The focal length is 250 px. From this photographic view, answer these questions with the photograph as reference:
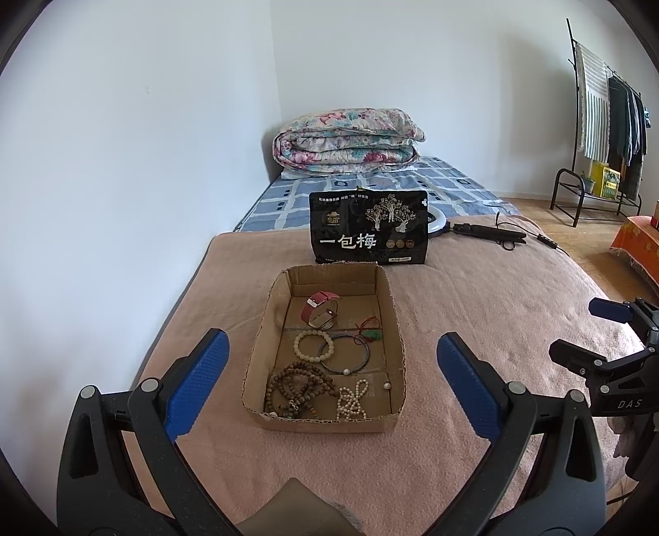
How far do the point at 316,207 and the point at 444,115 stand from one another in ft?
5.005

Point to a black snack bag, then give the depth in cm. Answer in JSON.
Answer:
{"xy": [368, 232], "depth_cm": 50.0}

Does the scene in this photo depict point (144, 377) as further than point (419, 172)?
No

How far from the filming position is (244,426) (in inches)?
9.97

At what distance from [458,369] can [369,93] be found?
172.9cm

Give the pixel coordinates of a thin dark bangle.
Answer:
(345, 360)

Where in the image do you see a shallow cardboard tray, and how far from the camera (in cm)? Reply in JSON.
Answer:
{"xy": [396, 330], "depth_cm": 30.5}

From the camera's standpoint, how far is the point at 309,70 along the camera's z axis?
51.06 inches

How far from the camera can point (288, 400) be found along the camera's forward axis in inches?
10.91

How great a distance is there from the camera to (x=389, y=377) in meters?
0.295

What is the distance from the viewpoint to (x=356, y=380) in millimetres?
300

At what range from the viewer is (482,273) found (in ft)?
1.510

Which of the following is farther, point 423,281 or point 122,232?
point 423,281

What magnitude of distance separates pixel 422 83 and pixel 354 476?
1889 mm

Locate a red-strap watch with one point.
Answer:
(318, 311)

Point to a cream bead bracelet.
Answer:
[314,346]

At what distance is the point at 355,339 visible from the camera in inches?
14.21

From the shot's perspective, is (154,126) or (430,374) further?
(154,126)

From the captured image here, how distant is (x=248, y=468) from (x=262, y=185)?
43.20 inches

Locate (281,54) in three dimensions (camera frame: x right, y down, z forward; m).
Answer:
(-0.317, -1.332, 1.225)

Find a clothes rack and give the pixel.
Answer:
[575, 117]

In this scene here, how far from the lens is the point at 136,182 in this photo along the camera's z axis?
34.9cm

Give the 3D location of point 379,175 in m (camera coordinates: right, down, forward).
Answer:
(0.236, -0.410, 1.167)
